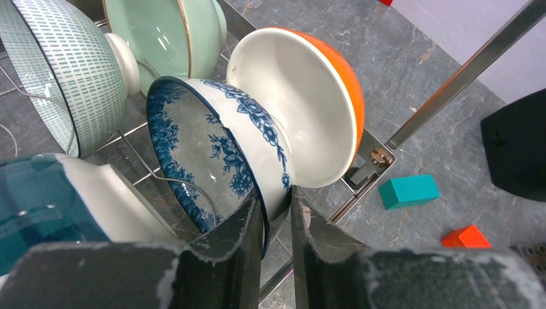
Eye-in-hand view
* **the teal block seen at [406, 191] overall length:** 6 cm
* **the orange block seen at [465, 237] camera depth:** 26 cm
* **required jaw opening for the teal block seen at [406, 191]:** 3 cm
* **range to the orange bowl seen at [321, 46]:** 17 cm
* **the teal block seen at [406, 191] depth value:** 27 cm
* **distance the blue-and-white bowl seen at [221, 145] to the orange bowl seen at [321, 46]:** 9 cm
